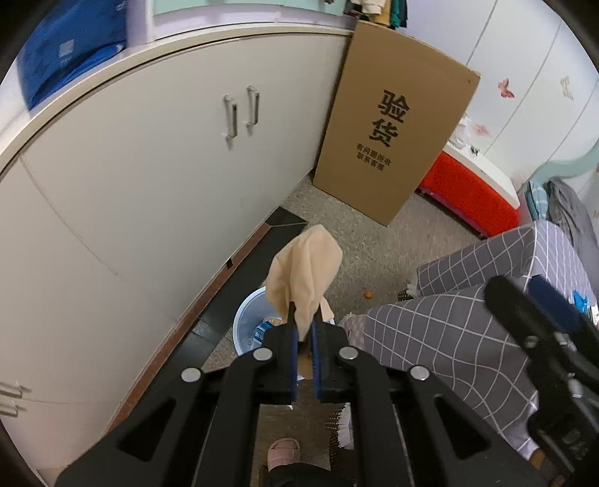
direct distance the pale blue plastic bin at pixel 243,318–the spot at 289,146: 22.1 in
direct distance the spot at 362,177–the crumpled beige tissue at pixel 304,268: 36.6 in
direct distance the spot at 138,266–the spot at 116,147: 9.9 in
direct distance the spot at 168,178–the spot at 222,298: 21.5 in
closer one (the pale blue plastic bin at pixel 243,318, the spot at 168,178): The spot at 168,178
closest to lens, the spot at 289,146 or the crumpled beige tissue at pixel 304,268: The crumpled beige tissue at pixel 304,268
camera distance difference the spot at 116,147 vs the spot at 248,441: 6.7 in
